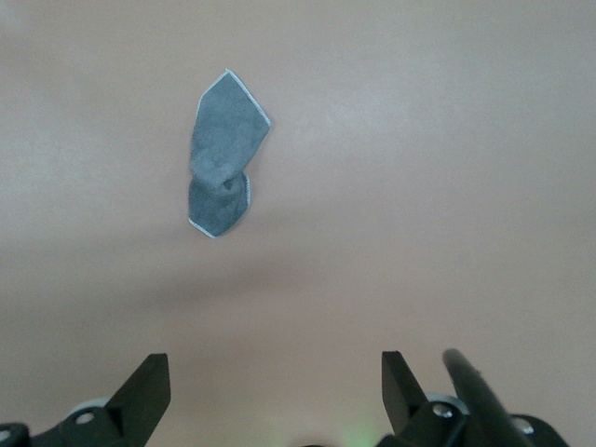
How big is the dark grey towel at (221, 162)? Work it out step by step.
Actual size ~ 25.4 cm
Endpoints: (203, 232), (242, 83)
Size in pixels = sqrt((242 - 203)**2 + (232 - 83)**2) = 154 px
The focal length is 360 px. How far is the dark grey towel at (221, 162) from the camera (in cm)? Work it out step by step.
Distance from the camera = focal length * actual size / size in pixels = 360 * 25.4 / 154 = 59.4 cm
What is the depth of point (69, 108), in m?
0.587
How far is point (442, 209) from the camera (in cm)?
61.6
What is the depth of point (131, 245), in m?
0.627
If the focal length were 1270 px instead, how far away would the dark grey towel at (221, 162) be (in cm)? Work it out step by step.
Distance from the camera = focal length * actual size / size in pixels = 1270 * 25.4 / 154 = 209.5 cm
